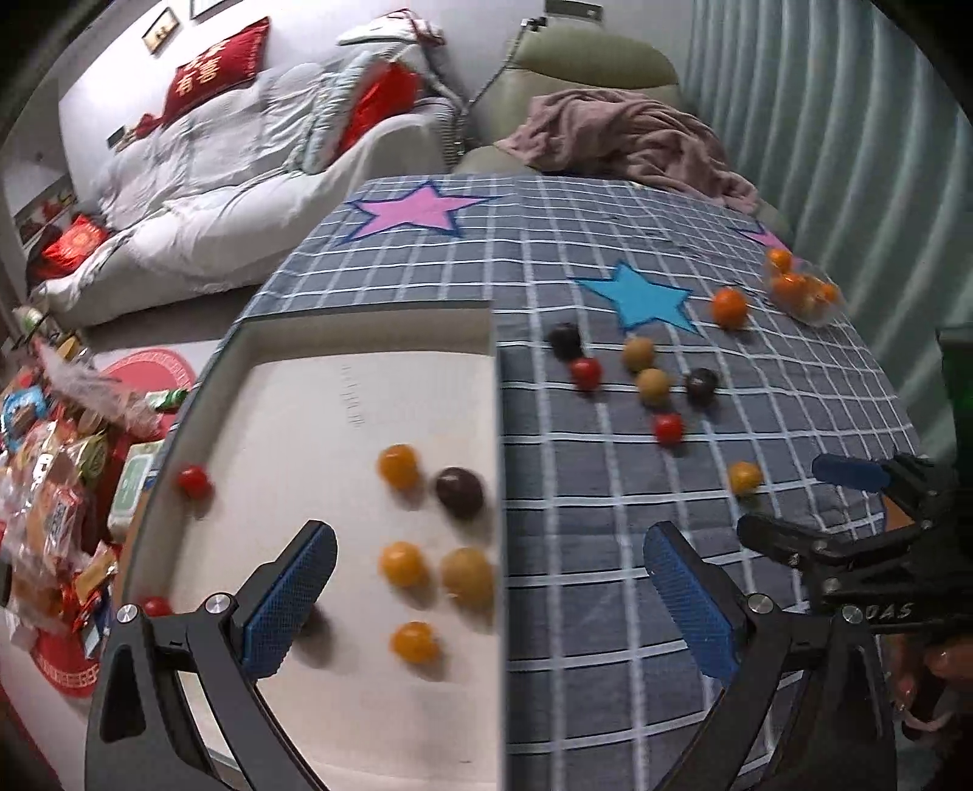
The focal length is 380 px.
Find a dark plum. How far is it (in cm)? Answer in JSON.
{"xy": [460, 491], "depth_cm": 17.9}
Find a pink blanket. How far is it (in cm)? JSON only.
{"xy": [633, 140], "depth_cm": 74.9}
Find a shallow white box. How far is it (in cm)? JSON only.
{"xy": [365, 317], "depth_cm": 26.2}
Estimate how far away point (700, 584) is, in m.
0.07
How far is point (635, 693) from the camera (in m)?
0.13
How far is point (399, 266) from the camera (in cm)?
35.5
